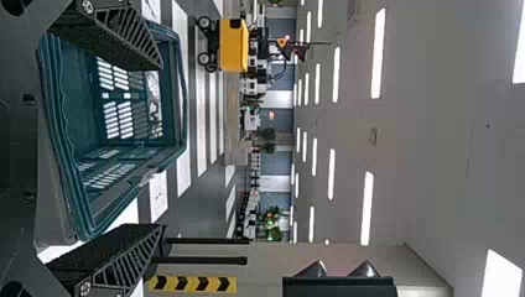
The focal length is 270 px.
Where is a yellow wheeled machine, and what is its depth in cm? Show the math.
Pixel: (224, 57)
Edges: (222, 20), (222, 71)
Size in pixels = 71 − 20 = 51 px
Physical size ≈ 72.0 cm
Distance from the camera = focal length × physical size / size in pixels = 270 × 72.0 / 51 = 381.2 cm
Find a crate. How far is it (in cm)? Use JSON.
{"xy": [114, 133], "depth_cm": 47.3}
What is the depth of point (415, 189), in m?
2.95
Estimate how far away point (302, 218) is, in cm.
1065.5
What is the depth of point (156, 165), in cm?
37.6
